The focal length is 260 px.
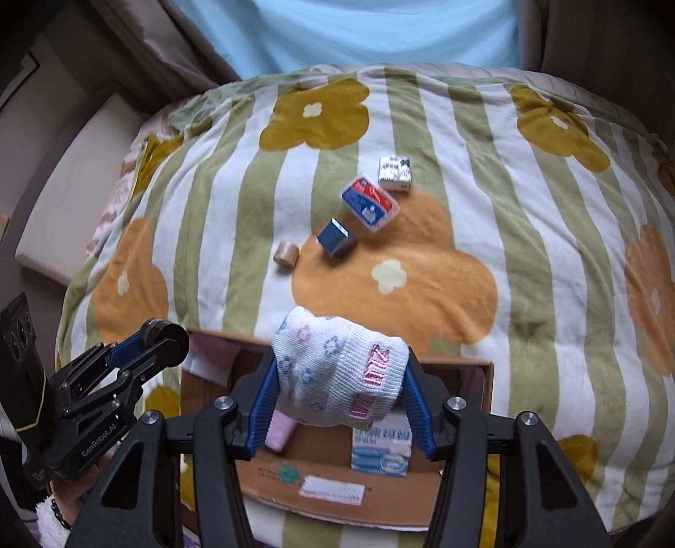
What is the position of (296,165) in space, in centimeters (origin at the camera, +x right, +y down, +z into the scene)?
(-7.6, -21.6, 42.9)

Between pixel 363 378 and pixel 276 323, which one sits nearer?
pixel 363 378

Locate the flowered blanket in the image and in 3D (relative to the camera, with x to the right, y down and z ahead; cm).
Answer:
[527, 274], at (24.9, -1.5, 27.5)

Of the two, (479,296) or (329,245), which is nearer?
(479,296)

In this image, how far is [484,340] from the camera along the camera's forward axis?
269mm

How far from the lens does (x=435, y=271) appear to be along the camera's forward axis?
316mm

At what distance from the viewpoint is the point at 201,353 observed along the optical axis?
0.891 feet

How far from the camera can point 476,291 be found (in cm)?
29.0

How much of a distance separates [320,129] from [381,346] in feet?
1.635

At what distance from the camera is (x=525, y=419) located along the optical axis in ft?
0.193

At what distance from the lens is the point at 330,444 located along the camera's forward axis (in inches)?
10.73

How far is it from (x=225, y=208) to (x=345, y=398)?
0.430 m

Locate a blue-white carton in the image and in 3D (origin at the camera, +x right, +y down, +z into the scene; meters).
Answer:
[382, 449], at (0.047, 0.175, 0.234)

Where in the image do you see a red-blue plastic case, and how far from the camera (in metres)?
[369, 202], 0.345 metres

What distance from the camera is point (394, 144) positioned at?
16.16 inches

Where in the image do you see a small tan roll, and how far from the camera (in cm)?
(287, 254), 37.2 cm

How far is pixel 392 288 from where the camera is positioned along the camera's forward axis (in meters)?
0.322

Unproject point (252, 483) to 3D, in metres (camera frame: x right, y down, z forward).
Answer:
(-0.095, 0.219, 0.213)

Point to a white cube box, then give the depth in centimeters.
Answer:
(395, 173), 35.2 centimeters

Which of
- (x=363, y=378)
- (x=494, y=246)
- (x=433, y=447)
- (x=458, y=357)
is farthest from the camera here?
(x=494, y=246)

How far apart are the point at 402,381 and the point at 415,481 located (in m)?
0.225

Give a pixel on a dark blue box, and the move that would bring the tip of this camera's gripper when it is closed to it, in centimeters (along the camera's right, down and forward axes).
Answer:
(336,240), offset (-0.3, -9.9, 22.2)

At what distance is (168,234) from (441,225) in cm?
49.0
